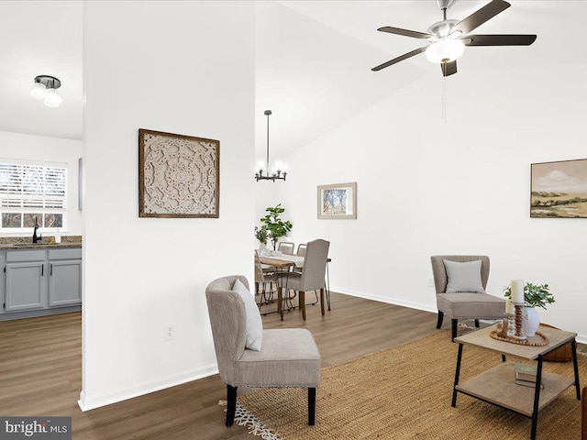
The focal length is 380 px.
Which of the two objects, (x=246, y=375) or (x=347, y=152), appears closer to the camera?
(x=246, y=375)

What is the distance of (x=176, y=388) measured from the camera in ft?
9.34

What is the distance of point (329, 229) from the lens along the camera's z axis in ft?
22.2

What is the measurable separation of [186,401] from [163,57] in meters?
2.52

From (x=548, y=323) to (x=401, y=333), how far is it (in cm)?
162

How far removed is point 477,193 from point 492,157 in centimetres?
47

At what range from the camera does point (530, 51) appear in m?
3.81

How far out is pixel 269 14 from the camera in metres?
3.65

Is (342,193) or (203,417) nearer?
(203,417)

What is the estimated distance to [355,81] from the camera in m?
5.16

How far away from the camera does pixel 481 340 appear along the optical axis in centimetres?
254

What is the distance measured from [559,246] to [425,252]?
1.62 meters

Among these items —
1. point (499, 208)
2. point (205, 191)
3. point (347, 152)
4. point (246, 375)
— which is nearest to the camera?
point (246, 375)

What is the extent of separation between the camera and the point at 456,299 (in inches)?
157

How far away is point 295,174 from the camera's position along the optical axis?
7473 millimetres

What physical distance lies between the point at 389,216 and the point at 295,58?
8.85 ft

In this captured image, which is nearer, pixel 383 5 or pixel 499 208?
pixel 383 5

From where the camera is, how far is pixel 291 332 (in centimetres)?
276

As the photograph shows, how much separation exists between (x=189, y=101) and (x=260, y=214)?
16.4 feet

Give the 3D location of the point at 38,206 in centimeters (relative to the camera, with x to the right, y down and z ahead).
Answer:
(-366, -19, 542)

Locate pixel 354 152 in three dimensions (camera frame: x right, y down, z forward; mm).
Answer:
(1015, -1122, 6270)

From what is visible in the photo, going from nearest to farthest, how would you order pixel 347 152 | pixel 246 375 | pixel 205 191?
pixel 246 375
pixel 205 191
pixel 347 152

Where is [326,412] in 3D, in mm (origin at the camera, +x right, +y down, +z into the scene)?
(223, 1280, 2510)
